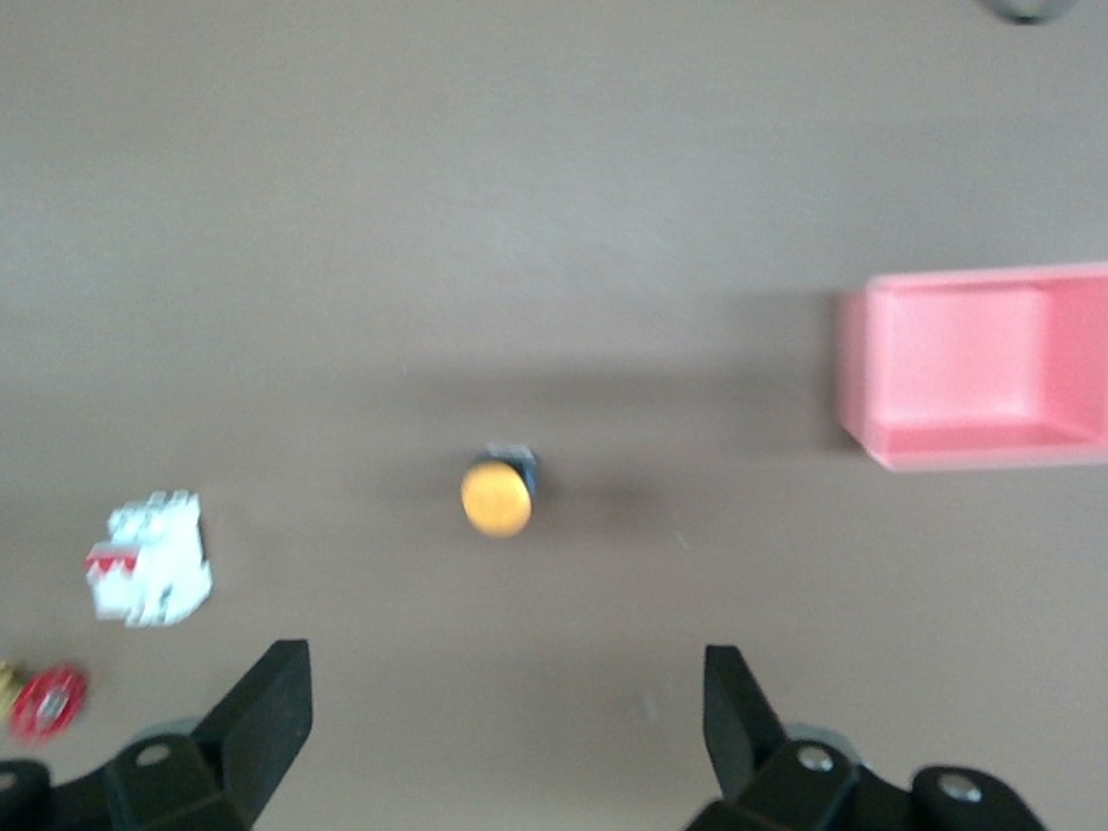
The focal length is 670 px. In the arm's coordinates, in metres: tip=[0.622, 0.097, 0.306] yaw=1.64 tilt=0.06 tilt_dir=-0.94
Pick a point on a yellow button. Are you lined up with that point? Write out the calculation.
Yellow button: pixel (494, 492)
Spot straight below the gripper: (559, 438)
Gap right in the image ≈ -0.035 m
Gap up in the image ≈ -0.018 m
Image right, in the arm's axes = (cos(yaw), sin(yaw)) = (cos(1.64), sin(1.64)) = (-0.069, 0.998)
Image up, in the arm's axes = (-sin(yaw), cos(yaw)) = (-0.998, -0.069)
Move = gap right · image right + gap up · image up = -0.035 · (-0.069, 0.998) + (-0.018) · (-0.998, -0.069) = (0.020, -0.034) m
Goal = tip + move = (0.622, 0.097) + (0.020, -0.034) = (0.642, 0.063) m
Distance to move = √(0.020² + (-0.034)²) = 0.039 m
Lined up (within 0.02 m)? 0.039 ≥ 0.02, so no
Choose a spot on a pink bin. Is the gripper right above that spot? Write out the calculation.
Pink bin: pixel (966, 367)
Spot straight below the gripper: (559, 438)
Gap right in the image ≈ 0.276 m
Gap up in the image ≈ 0.048 m
Image right, in the arm's axes = (cos(yaw), sin(yaw)) = (cos(1.64), sin(1.64)) = (-0.069, 0.998)
Image up, in the arm's axes = (-sin(yaw), cos(yaw)) = (-0.998, -0.069)
Move = gap right · image right + gap up · image up = 0.276 · (-0.069, 0.998) + 0.048 · (-0.998, -0.069) = (-0.067, 0.272) m
Goal = tip + move = (0.622, 0.097) + (-0.067, 0.272) = (0.555, 0.369) m
Distance to move = √((-0.067)² + 0.272²) = 0.280 m
Lined up (within 0.02 m)? 0.280 ≥ 0.02, so no
